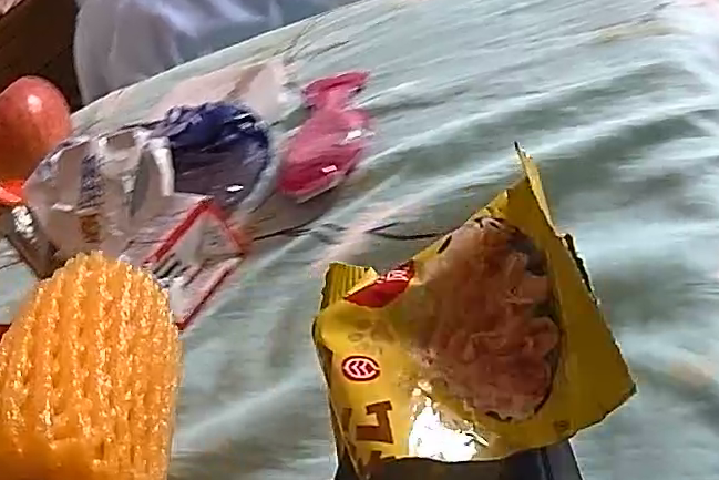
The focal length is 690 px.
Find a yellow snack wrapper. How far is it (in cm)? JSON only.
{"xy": [469, 356], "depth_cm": 10.2}
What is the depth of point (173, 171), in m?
0.27
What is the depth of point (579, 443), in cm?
15.7
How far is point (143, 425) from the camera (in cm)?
13.8
